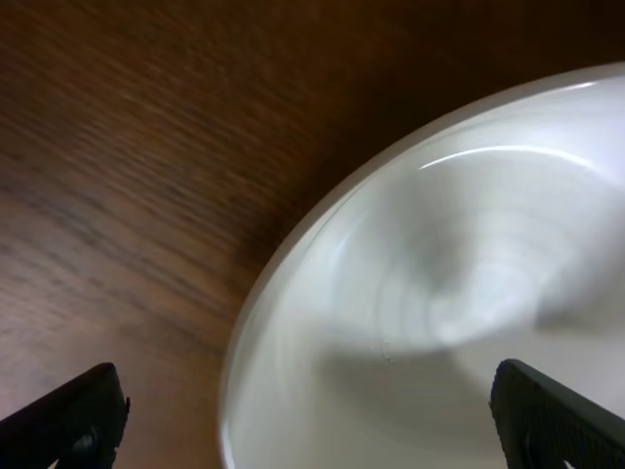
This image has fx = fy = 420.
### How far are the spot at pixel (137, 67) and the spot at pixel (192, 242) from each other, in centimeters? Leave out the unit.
4.5

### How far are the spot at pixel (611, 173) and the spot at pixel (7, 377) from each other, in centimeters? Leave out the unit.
18.2

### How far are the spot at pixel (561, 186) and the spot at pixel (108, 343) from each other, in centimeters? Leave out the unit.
13.3

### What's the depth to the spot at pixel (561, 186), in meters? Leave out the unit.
0.103

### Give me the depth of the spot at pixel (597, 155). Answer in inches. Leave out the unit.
3.9

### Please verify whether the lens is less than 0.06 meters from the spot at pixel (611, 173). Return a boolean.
false

